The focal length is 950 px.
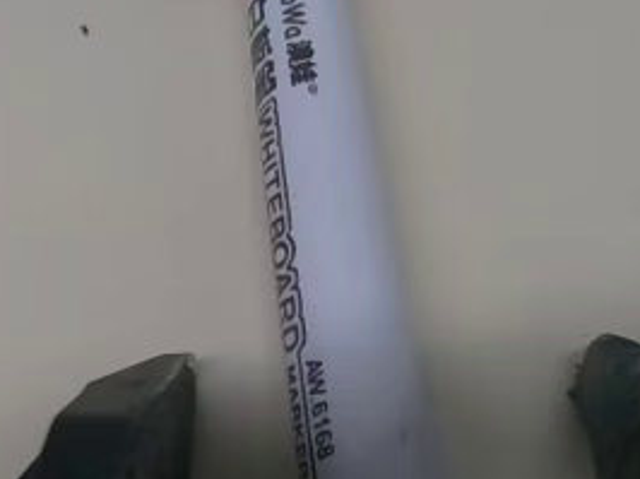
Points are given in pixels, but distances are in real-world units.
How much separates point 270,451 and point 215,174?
0.125ft

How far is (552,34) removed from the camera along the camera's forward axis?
133 millimetres

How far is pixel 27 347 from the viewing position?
110mm

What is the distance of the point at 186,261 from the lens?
0.116 metres

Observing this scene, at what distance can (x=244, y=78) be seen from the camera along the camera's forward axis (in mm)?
131

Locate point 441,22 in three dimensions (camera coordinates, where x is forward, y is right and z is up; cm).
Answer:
(13.5, 1.7, 3.0)

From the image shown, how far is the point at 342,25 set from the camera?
12.3cm

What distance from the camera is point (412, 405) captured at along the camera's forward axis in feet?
0.308

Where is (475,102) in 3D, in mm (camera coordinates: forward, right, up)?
(127, 21, 18)

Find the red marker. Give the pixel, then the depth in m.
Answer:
(342, 299), 0.099 m

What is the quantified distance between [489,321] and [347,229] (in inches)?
0.80

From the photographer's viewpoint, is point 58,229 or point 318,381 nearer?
point 318,381

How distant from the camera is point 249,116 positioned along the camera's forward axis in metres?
0.127

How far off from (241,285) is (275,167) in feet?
0.048

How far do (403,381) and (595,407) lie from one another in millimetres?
22

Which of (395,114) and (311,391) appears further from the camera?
(395,114)

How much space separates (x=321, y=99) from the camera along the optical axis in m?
0.114

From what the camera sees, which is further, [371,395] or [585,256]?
[585,256]
